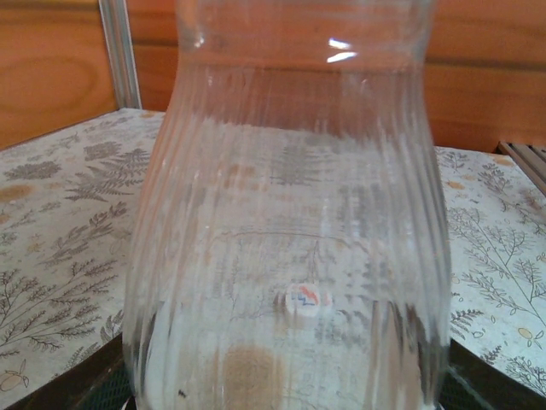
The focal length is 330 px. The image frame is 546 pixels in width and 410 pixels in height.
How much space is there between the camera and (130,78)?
0.694 m

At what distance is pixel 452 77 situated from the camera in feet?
1.758

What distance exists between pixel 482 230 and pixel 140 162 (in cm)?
41.2

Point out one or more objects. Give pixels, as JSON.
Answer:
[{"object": "upright bottle", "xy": [290, 257]}]

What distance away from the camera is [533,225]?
34.2cm

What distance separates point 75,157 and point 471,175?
1.766 ft

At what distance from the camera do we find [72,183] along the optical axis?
38.5 centimetres

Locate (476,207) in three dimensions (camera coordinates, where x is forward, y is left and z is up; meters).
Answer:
(0.370, -0.227, -0.004)

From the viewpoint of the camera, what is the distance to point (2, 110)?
0.504 metres

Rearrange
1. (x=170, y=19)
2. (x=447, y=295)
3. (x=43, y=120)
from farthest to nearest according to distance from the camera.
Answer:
(x=170, y=19), (x=43, y=120), (x=447, y=295)

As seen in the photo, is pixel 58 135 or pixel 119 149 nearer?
pixel 119 149

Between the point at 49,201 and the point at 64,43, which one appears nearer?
the point at 49,201

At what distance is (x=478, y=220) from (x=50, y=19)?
27.46 inches

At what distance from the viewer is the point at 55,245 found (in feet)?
0.932

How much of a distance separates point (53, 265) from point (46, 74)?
0.451 m

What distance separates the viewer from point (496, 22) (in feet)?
1.610

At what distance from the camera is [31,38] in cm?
52.3

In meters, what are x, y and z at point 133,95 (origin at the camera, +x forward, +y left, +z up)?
(0.711, 0.301, 0.234)
